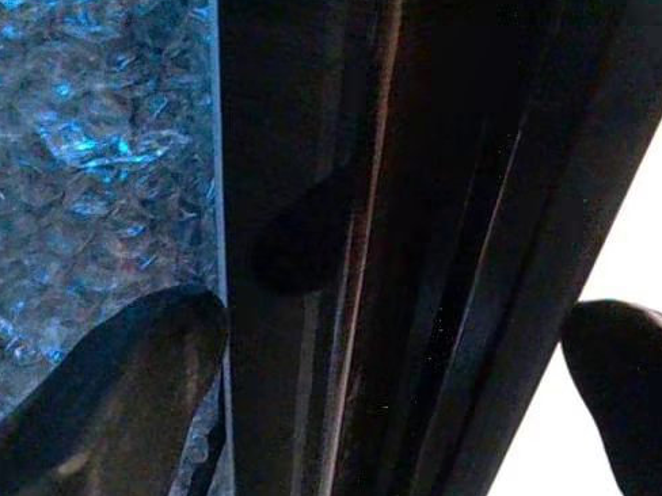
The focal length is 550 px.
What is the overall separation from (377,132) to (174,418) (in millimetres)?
54

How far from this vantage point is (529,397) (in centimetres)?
12.1

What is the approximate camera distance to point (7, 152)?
0.103 metres

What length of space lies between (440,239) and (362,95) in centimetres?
3.4

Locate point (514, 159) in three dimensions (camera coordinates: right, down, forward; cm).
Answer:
(3.2, -1.5, 9.5)

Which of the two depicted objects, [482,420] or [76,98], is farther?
[482,420]

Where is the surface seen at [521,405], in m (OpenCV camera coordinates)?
(0.043, 0.036, 0.122)

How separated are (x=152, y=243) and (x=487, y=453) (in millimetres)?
95

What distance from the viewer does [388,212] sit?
9.8cm

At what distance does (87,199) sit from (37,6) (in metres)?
0.033

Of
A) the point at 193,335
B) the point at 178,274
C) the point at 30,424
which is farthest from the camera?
the point at 178,274

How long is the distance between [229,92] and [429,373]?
0.076 metres

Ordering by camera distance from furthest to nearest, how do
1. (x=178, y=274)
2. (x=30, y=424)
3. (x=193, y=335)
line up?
1. (x=178, y=274)
2. (x=193, y=335)
3. (x=30, y=424)

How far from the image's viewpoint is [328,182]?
0.092 meters

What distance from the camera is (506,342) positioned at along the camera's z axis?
11.3 cm

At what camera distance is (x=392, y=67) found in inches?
3.33

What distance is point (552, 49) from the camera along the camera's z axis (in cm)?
8.6

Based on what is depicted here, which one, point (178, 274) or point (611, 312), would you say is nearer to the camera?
point (611, 312)

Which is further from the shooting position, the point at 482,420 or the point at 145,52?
the point at 482,420

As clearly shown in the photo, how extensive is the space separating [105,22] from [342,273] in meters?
0.057

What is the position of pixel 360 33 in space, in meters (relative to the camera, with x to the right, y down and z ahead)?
(0.004, -0.031, 0.080)

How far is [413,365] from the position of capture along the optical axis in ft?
0.413

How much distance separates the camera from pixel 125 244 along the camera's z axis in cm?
10.9
